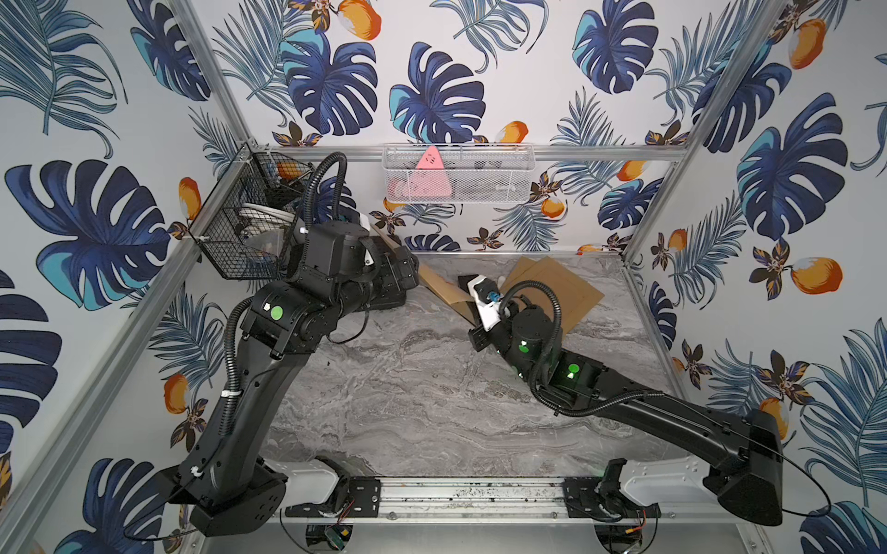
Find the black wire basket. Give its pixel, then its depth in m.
(239, 229), 0.858 m
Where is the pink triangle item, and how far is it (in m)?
(430, 178), 0.927 m
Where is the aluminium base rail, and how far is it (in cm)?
(402, 498), 77.4 cm
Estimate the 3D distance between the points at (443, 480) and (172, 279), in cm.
69.6
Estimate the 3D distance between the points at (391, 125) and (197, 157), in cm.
45.9
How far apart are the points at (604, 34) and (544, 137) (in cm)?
24.5
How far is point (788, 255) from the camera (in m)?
0.673
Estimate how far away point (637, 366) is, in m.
0.964
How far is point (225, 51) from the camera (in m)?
0.776
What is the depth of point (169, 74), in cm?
69.2
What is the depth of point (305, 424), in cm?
86.9
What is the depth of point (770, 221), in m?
0.710
